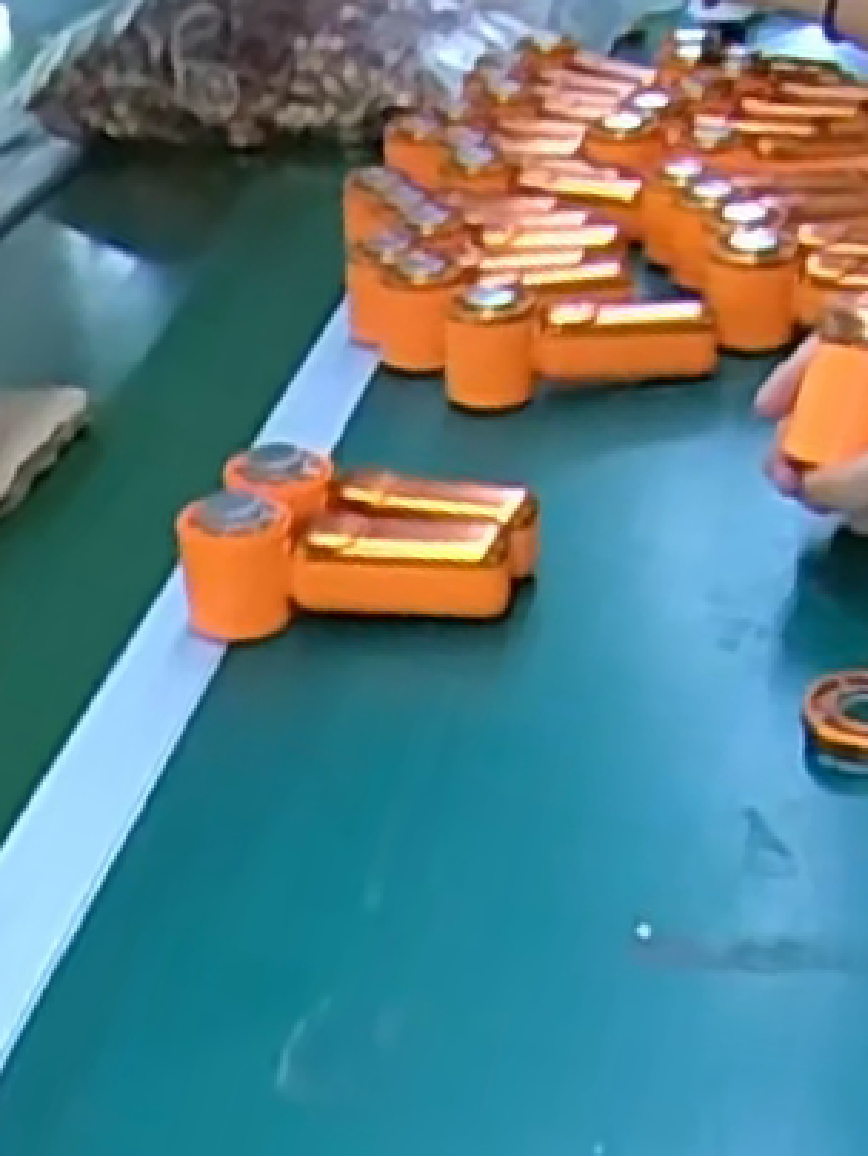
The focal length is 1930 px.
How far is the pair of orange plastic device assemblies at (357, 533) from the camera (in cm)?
76.3
